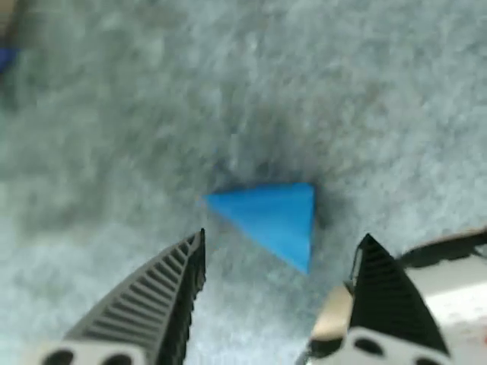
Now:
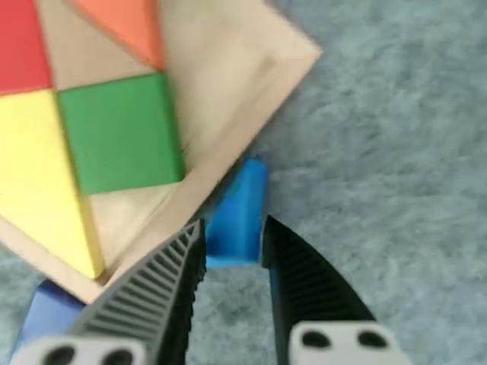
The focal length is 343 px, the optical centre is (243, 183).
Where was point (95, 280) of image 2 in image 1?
out of view
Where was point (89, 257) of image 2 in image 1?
out of view
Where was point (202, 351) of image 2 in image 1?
[93, 92]
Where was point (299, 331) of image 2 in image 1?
on the gripper
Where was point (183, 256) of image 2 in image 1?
on the gripper
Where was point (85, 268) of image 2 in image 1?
out of view
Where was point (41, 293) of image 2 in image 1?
out of view
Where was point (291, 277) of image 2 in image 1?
on the gripper
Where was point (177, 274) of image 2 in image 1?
on the gripper
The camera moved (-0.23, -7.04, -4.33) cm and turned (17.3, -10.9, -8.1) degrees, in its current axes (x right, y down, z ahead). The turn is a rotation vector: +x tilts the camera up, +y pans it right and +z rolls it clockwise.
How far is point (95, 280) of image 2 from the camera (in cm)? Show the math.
Same point in image 1: out of view, so can't triangulate
Depth ≈ 13.3 cm
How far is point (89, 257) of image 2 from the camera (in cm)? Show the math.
Same point in image 1: out of view, so can't triangulate
Depth ≈ 13.0 cm
